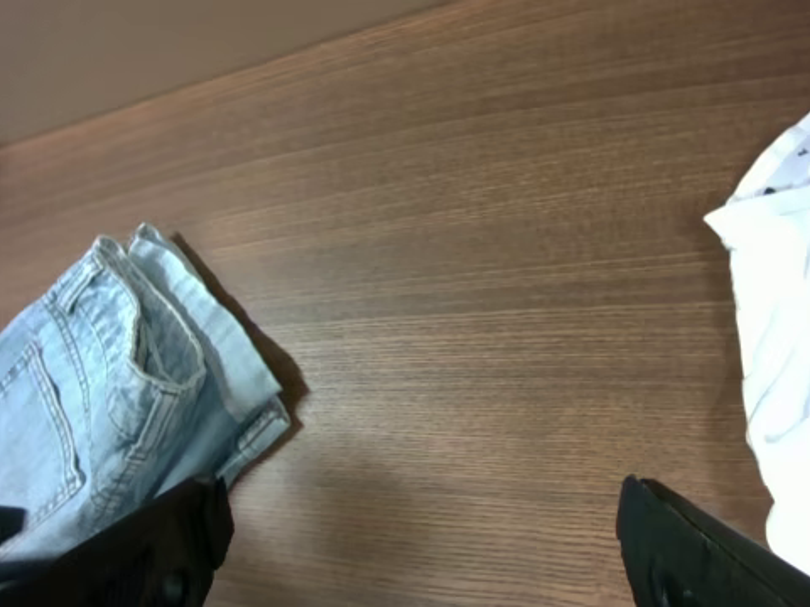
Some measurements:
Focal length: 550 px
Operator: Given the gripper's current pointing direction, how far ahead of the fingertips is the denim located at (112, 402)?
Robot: Close to 21.3 cm.
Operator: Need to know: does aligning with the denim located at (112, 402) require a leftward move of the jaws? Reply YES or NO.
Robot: YES
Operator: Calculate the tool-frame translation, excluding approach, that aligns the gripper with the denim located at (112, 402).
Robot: It's 19.8 cm to the left and 13.0 cm down in the gripper's frame.
